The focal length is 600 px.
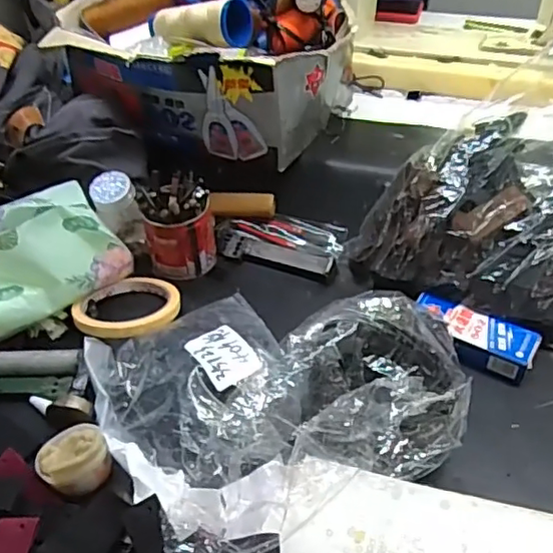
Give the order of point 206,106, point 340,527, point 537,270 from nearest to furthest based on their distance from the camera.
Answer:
point 340,527, point 537,270, point 206,106

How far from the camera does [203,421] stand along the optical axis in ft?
1.364

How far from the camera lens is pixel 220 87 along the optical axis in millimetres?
544

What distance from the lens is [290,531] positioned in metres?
0.348

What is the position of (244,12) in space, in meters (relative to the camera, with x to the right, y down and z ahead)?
(-0.029, -0.244, 0.562)

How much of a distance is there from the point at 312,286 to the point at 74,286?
21.5 centimetres

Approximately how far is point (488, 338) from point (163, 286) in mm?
293

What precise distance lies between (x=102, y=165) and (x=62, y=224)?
0.278ft

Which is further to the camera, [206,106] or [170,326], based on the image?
[206,106]

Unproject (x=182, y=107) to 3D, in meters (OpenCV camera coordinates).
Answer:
(-0.088, -0.160, 0.572)

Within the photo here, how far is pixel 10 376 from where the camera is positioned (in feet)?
1.606

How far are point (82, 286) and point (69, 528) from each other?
8.64 inches

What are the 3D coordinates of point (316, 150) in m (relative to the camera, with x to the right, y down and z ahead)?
(0.041, -0.130, 0.624)

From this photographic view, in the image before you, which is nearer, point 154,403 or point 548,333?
point 154,403

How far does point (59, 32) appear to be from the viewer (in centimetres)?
59.0

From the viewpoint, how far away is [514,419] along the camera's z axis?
45.8 cm

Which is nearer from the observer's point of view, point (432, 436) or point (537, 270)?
point (432, 436)

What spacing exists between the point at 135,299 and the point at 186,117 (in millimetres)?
180

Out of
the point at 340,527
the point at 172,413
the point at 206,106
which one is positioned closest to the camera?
the point at 340,527

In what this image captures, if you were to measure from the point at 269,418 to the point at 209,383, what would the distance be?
0.057 m

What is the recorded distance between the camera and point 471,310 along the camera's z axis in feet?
1.695

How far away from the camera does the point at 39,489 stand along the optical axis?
0.403 m

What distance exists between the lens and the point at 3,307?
0.496 m
